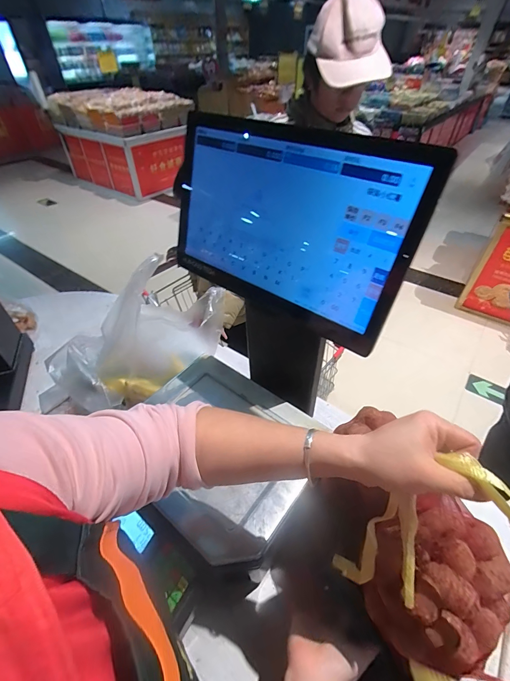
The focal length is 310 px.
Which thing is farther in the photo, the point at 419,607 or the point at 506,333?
the point at 506,333

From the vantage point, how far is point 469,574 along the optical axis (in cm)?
33.2

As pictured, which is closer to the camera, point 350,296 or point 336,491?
point 350,296

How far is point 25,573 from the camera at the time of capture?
16.1cm

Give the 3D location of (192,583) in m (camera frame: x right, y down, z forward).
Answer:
(-0.094, 0.364, 0.470)

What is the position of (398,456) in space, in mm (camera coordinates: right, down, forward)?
(123, 100, 268)

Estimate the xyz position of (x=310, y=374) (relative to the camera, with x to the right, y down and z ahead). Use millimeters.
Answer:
(112, 68, 628)

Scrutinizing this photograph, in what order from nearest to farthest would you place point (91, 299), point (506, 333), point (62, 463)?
point (62, 463), point (91, 299), point (506, 333)

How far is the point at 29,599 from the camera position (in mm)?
156

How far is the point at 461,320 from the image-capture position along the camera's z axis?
207.2 cm

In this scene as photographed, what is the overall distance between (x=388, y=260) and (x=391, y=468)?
22.2 cm

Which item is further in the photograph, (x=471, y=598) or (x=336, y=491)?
(x=336, y=491)

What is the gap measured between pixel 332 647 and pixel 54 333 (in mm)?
1214

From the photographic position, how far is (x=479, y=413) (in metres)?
1.612

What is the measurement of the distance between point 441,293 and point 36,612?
8.572ft

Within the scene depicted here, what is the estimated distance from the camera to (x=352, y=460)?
0.292 meters

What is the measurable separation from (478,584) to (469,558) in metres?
0.034

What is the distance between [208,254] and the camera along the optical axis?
0.525 meters

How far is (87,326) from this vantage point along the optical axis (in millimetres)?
1158

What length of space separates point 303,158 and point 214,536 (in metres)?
0.532

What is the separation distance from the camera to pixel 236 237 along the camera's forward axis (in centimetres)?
47.9

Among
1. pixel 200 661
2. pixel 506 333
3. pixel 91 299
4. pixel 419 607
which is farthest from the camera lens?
pixel 506 333

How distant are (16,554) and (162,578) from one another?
1.322 ft
